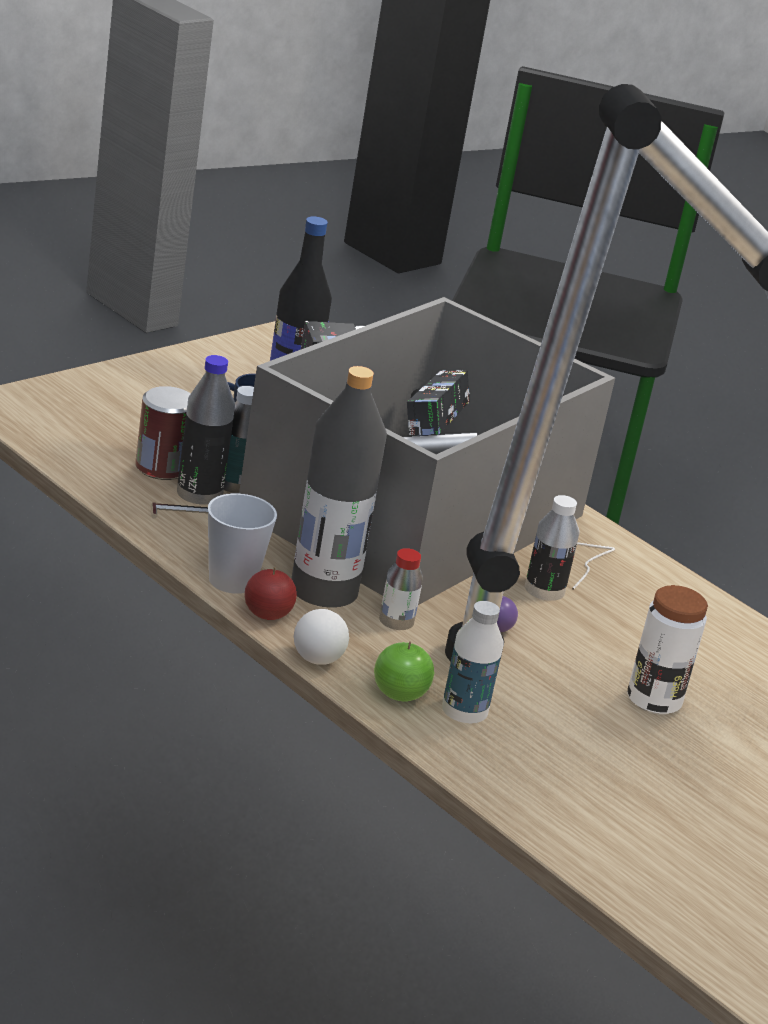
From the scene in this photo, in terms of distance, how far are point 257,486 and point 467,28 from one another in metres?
2.585

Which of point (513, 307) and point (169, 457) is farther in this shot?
point (513, 307)

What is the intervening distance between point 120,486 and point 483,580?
1.916 feet

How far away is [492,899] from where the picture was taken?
3.106m

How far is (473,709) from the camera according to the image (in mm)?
2341

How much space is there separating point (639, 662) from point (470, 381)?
61.8 cm

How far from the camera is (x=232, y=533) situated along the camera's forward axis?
2457 mm

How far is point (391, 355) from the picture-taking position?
2.808 metres

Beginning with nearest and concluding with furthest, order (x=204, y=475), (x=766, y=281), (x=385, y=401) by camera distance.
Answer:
1. (x=766, y=281)
2. (x=204, y=475)
3. (x=385, y=401)

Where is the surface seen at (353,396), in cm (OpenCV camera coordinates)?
(-3.7, -13.9, 240.4)

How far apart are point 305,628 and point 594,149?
196.6 cm

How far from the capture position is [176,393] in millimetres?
2720

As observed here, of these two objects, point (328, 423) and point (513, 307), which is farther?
point (513, 307)

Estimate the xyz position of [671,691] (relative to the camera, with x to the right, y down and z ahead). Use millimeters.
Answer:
(346, 216, 2406)

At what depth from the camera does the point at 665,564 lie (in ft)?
9.021

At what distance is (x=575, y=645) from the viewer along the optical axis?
2.535 meters

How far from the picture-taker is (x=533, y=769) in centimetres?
229.2

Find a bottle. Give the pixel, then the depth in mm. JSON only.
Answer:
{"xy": [340, 496], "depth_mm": 2440}
